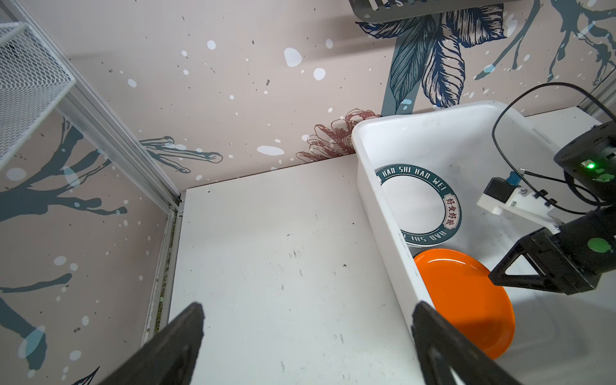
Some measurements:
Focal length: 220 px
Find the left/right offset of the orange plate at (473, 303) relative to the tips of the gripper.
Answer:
0.271 meters right
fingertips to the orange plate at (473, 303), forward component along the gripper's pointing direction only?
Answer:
0.167 meters
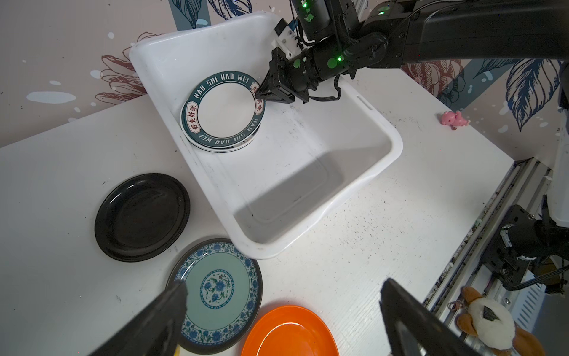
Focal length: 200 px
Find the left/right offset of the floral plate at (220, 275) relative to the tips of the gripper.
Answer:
0.104 meters left
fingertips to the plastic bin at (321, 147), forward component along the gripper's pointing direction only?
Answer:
0.396 meters
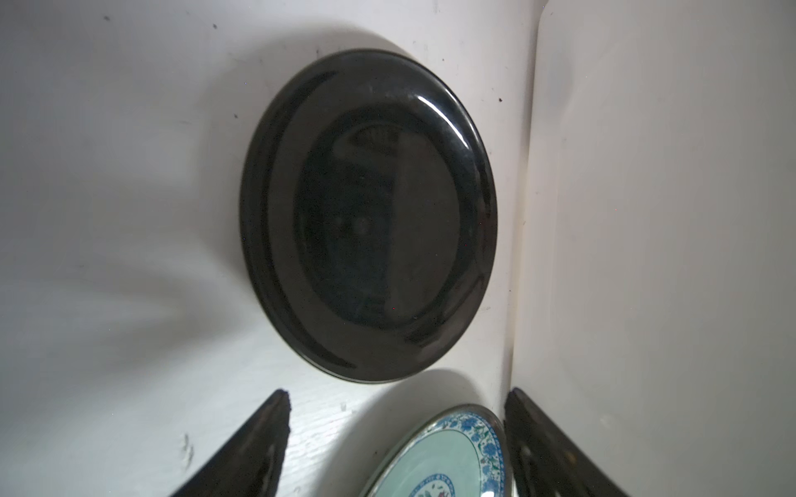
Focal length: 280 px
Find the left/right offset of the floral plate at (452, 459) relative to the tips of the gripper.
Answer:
0.039 meters right
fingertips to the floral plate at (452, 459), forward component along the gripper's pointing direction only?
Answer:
0.045 meters
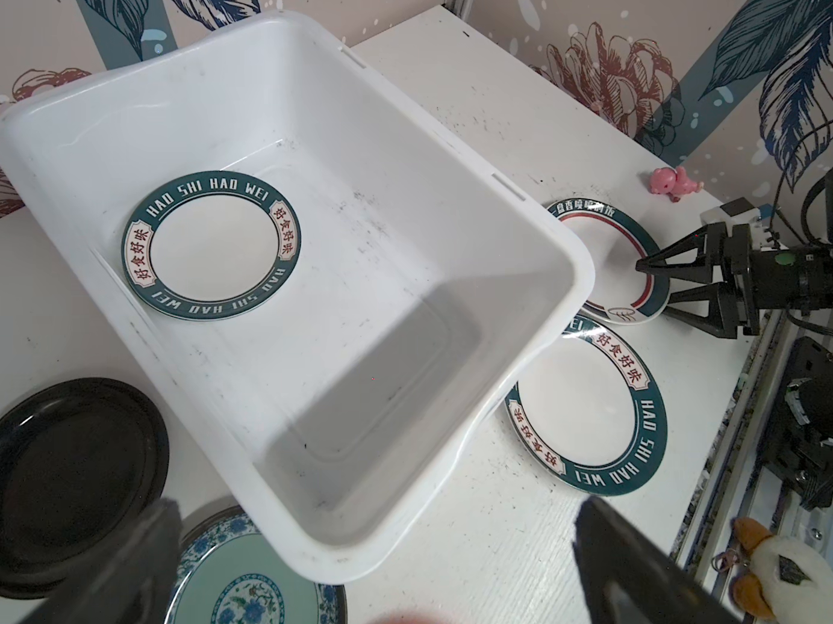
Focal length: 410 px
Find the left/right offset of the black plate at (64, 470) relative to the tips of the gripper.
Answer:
0.254 meters left
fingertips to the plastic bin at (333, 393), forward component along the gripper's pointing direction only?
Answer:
0.253 meters
